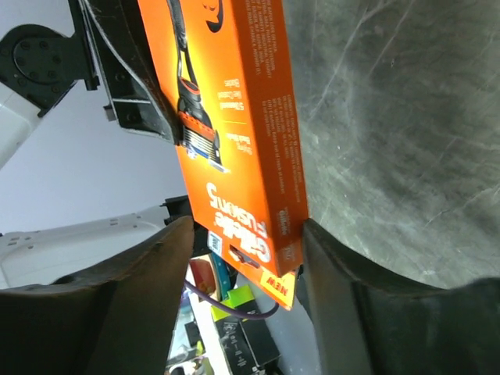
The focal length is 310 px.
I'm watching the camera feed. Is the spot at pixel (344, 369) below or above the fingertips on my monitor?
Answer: The spot at pixel (344, 369) appears below the fingertips in the photo.
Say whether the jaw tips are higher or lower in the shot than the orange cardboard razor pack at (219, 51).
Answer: In the shot, the jaw tips appear lower than the orange cardboard razor pack at (219, 51).
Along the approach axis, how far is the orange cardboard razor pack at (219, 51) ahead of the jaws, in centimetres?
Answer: The along-axis distance from the fingertips to the orange cardboard razor pack at (219, 51) works out to 3.9 cm.
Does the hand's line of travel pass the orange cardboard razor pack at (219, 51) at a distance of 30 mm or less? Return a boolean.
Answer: False
